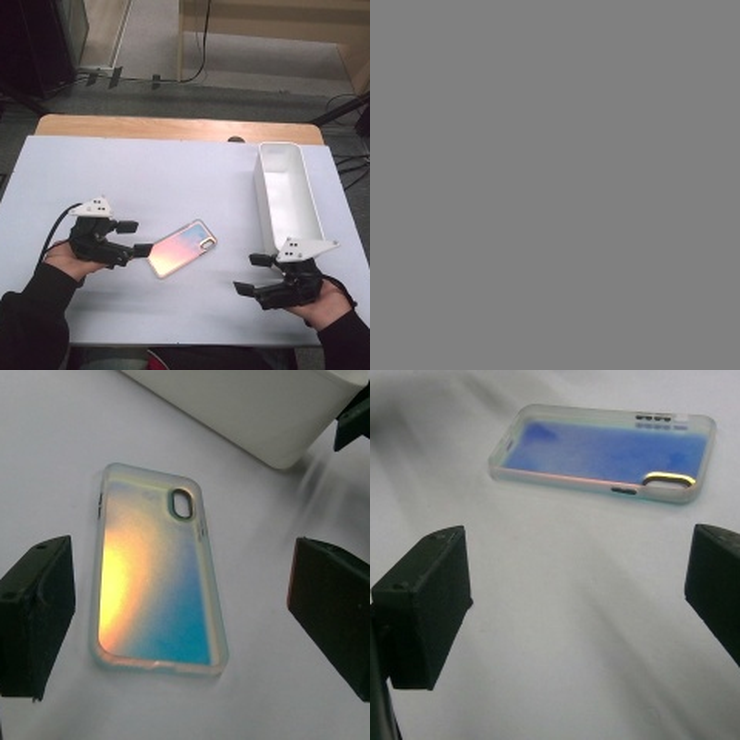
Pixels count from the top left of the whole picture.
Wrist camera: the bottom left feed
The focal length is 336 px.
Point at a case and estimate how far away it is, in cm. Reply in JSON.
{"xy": [156, 579], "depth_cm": 20.5}
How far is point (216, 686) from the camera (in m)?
0.176
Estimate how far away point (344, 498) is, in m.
0.336
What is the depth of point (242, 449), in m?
0.330
